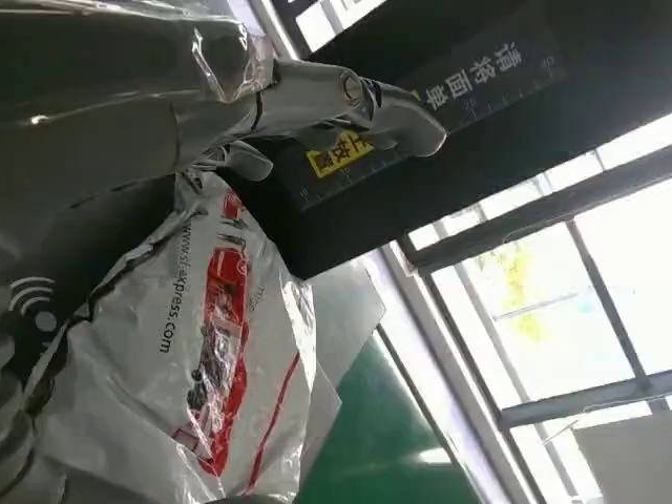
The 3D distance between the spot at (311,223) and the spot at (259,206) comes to 4.6 centimeters.
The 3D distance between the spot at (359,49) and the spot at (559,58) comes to 12.1 centimeters.
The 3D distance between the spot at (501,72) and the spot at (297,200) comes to 16.5 centimeters.
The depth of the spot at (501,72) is 27.1 centimeters.
